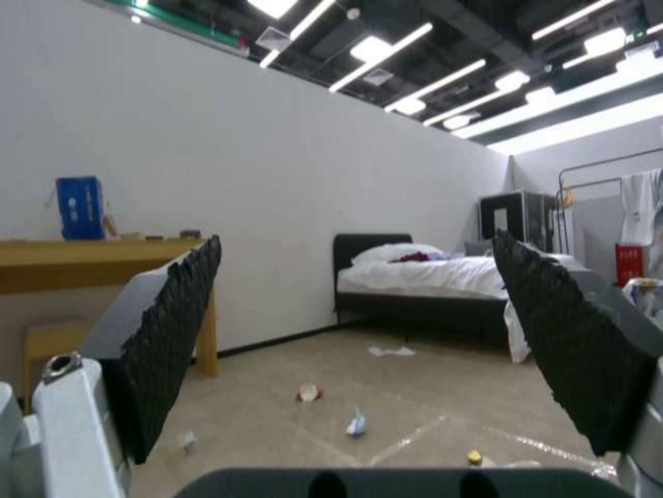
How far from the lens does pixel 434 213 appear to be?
5046 millimetres

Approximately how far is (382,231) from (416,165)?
1.041 meters

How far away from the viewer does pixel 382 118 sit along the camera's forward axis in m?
4.379

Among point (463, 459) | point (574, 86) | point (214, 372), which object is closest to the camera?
point (463, 459)

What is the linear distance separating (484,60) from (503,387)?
20.246ft

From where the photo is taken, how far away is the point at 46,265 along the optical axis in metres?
1.970

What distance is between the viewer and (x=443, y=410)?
65.97 inches

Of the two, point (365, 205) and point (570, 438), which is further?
point (365, 205)

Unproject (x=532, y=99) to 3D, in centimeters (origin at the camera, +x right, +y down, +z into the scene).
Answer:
(440.7, -248.3, 742.8)

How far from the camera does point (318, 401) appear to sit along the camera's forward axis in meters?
1.899

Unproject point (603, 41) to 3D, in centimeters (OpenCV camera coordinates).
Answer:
(495.2, -284.6, 614.3)

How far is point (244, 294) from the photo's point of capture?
3081 millimetres

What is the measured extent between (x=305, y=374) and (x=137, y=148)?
1.829 metres

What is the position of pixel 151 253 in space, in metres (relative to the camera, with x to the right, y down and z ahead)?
(-1.256, 0.027, 2.298)

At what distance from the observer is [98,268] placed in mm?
2242

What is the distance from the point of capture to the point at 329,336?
3.477 meters

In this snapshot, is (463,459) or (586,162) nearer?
(463,459)

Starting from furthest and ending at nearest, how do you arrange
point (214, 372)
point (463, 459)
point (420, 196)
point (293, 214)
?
point (420, 196), point (293, 214), point (214, 372), point (463, 459)

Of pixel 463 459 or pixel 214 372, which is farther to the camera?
pixel 214 372

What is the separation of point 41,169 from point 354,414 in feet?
7.691

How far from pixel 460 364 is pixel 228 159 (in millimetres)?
2315

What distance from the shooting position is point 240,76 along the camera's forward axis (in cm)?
316.3

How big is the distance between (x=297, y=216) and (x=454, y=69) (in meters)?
5.202
